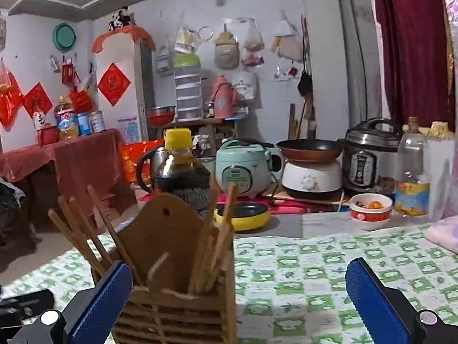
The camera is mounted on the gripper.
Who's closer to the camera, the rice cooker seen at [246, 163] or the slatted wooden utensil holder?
The slatted wooden utensil holder
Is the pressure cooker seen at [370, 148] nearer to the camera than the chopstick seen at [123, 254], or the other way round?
The chopstick
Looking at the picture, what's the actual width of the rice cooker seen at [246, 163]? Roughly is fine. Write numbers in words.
Twenty-two centimetres
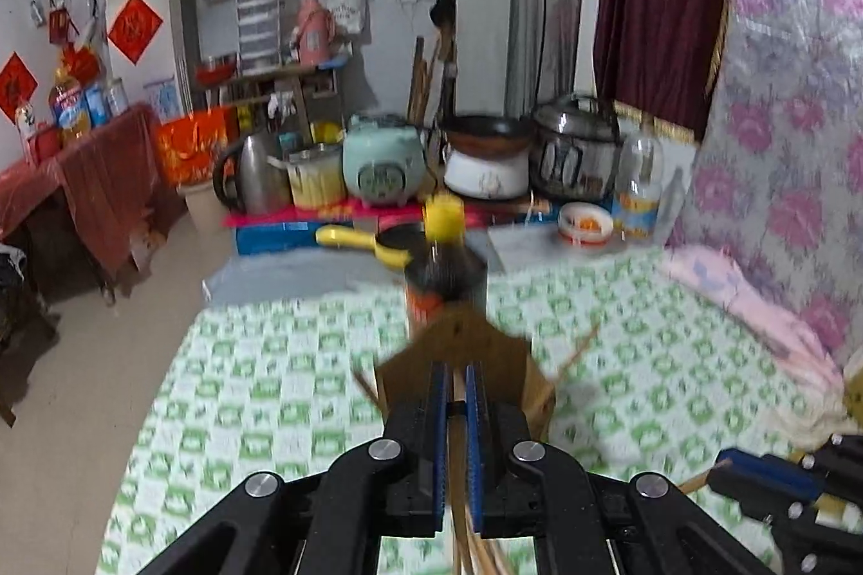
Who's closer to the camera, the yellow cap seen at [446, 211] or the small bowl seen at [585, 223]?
The yellow cap
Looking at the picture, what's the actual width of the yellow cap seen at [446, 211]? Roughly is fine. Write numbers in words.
Three centimetres
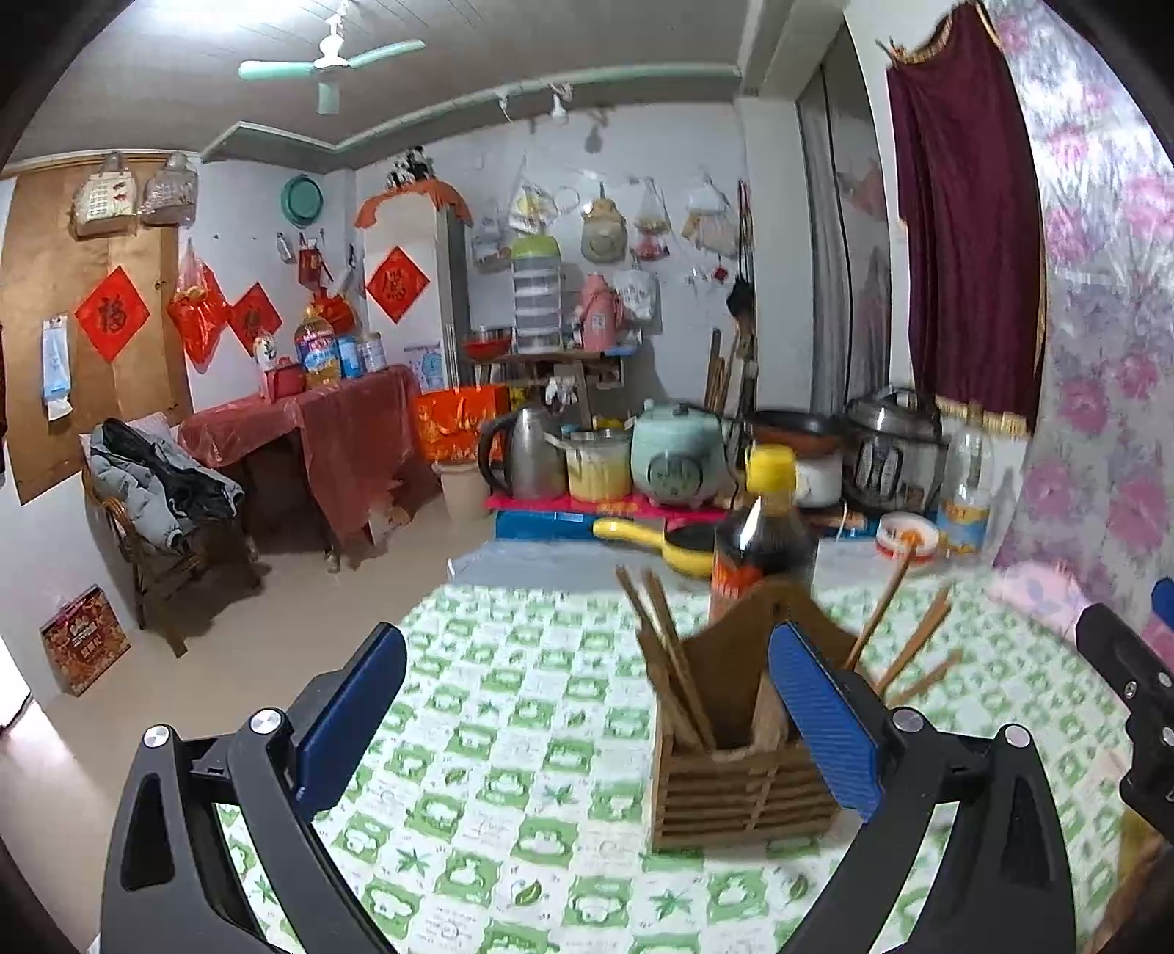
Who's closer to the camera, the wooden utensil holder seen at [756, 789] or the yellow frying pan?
The wooden utensil holder
